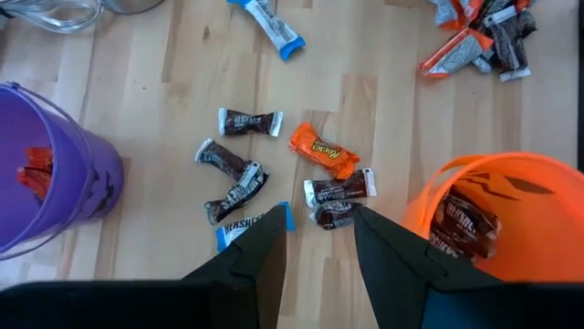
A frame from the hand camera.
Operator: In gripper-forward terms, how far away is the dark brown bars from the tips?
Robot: Approx. 202 millimetres
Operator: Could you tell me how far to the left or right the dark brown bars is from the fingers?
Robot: Right: 37 millimetres
